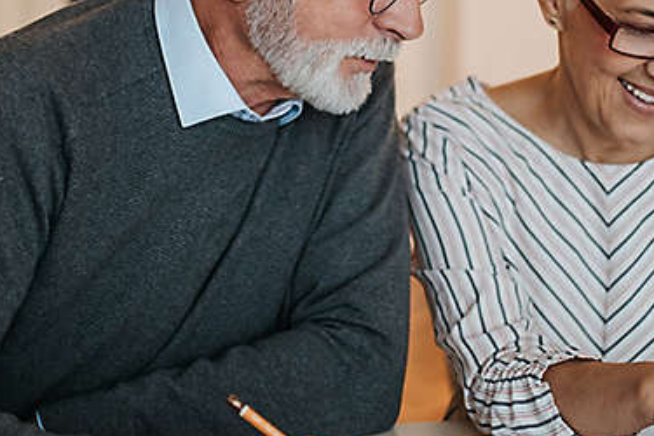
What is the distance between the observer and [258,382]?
151cm

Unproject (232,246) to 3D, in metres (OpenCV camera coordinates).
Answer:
(-0.11, 0.03, 1.60)

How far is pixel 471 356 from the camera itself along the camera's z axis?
5.27ft

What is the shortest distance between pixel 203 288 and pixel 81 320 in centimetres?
14

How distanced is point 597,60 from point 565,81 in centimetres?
10

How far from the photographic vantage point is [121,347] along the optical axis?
1590mm

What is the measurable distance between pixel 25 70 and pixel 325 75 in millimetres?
326

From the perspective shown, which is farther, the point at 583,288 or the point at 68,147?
the point at 583,288

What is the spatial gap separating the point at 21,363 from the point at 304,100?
43 centimetres

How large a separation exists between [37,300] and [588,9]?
75 cm

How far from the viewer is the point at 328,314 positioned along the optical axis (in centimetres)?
159

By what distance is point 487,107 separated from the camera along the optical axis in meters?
1.85

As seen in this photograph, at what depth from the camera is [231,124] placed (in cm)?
159

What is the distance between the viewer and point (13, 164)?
1.45 metres

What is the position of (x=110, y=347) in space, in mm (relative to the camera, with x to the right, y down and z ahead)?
(-242, 145, 1588)

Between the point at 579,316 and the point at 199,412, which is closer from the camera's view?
the point at 199,412

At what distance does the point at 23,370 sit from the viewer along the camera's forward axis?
1.58 metres

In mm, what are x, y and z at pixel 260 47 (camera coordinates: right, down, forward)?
(-75, -194, 1581)

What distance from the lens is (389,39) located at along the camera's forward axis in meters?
1.59

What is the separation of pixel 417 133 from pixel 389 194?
0.61 ft
